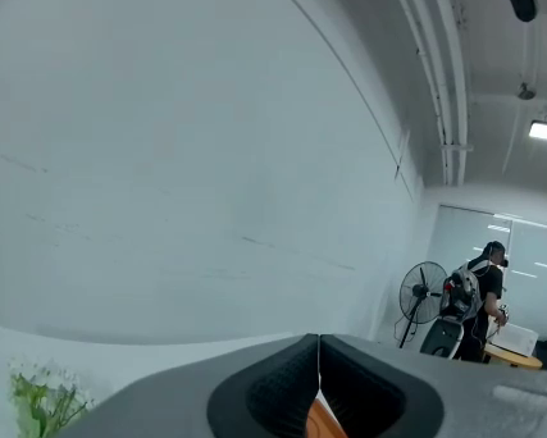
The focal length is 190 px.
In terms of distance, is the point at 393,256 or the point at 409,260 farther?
the point at 409,260

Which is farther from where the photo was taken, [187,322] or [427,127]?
[427,127]

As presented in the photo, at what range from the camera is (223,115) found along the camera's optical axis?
62.4 cm

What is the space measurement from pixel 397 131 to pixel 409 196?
34.02 inches

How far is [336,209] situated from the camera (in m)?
1.07

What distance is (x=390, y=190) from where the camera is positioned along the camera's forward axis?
155.4 cm

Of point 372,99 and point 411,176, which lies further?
point 411,176

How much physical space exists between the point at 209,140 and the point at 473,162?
11.542 ft

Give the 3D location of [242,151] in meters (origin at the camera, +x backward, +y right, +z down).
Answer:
(-0.688, -0.112, -0.237)

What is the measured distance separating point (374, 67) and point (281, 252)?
4.969 feet

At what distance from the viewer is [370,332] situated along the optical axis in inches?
73.15

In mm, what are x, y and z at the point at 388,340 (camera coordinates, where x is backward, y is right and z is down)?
(-1995, 1507, 1650)

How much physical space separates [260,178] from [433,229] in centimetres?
272.0

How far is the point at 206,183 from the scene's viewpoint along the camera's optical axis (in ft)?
2.06

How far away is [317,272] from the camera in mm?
1029

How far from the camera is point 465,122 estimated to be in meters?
1.19

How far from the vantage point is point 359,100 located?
1.08m

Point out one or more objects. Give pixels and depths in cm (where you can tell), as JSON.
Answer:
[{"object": "standing fan", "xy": [423, 292], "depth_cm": 173.7}, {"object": "person", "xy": [486, 293]}, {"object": "flowers", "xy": [42, 401]}]
